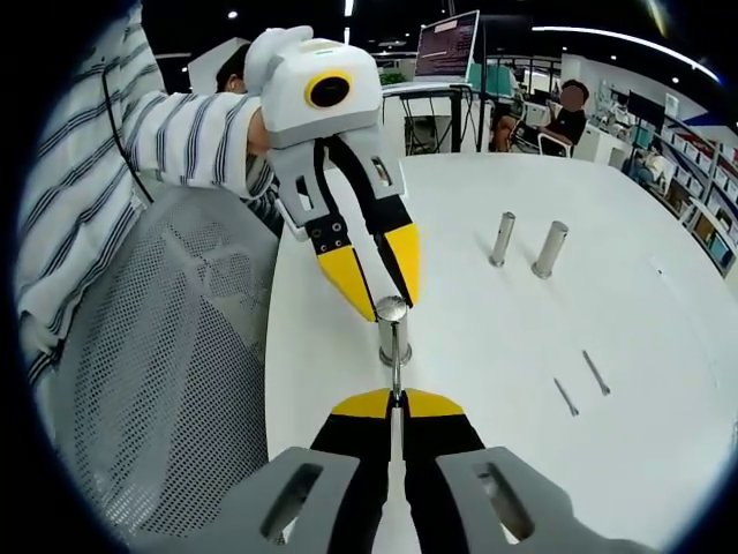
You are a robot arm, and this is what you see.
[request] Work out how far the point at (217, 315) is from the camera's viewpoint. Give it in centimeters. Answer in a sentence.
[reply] The range from the camera to the point at (217, 315) is 20.7 cm.
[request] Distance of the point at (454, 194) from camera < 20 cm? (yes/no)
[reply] no
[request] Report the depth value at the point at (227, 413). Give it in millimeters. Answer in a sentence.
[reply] The point at (227, 413) is at a depth of 166 mm.
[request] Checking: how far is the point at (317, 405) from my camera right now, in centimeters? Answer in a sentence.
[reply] Seen from the camera, the point at (317, 405) lies at a depth of 16.6 cm.
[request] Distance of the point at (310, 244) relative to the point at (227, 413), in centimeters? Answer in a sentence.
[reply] The actual distance between the point at (227, 413) and the point at (310, 244) is close to 22.5 cm.
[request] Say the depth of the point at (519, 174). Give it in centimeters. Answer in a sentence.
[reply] The point at (519, 174) has a depth from the camera of 42.4 cm.
